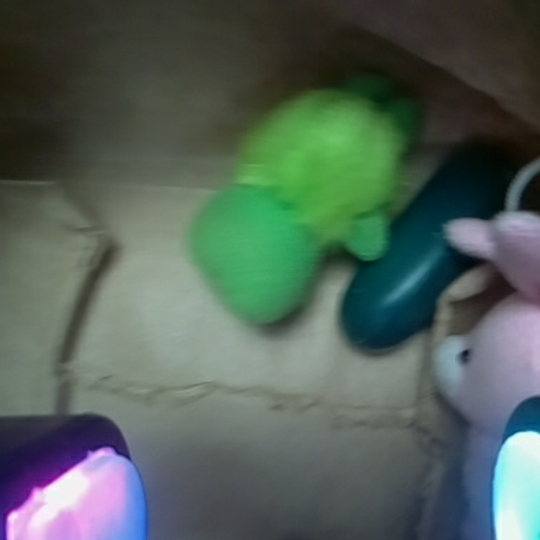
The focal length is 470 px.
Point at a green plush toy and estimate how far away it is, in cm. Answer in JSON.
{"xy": [309, 196], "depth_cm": 11.0}
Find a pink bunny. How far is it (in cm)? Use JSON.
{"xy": [539, 345], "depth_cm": 9.6}
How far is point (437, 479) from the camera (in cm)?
13.2
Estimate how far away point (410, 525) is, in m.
0.131
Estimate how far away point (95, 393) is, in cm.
13.3
